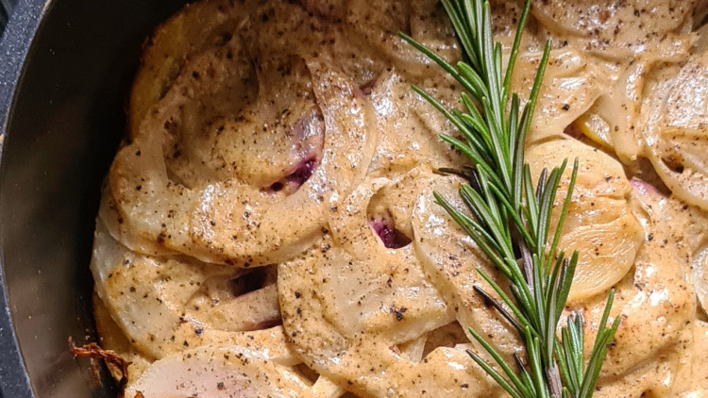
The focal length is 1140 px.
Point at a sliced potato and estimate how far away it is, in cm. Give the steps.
Position in the image: (592, 215)
Endpoints: (567, 138), (615, 284)
Size in the image = √((615 - 567)² + (284 - 138)²) = 154 px
Physical size ≈ 4.4 cm
Distance = focal length · physical size / size in the image = 1140 · 4.4 / 154 = 32.6 cm
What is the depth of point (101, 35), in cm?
33.1
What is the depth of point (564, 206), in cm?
31.5
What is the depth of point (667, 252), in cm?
33.1
